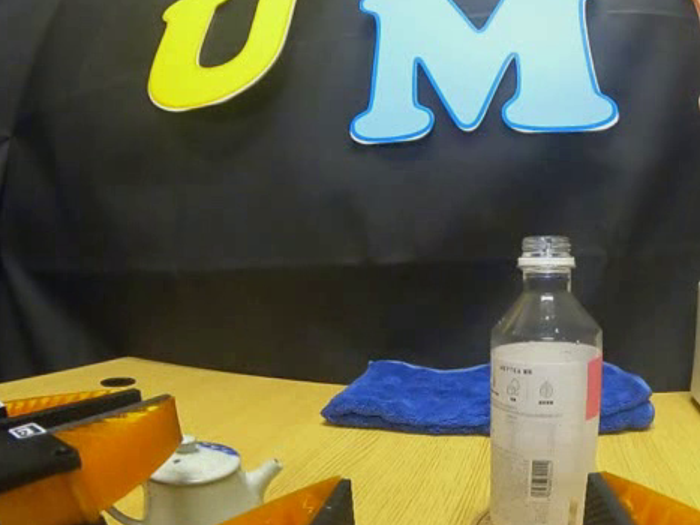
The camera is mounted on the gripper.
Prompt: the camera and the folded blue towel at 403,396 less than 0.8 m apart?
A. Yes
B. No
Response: A

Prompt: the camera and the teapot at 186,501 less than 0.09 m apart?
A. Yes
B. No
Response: B

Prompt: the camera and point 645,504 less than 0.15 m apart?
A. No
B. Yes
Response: B

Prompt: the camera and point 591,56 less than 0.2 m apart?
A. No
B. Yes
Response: A

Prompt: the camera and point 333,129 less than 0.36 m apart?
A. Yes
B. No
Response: B

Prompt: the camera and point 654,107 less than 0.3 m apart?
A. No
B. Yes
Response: A

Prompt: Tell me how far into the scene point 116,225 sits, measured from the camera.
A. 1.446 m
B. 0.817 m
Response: B

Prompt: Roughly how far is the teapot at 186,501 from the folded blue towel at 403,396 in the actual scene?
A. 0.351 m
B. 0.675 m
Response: A

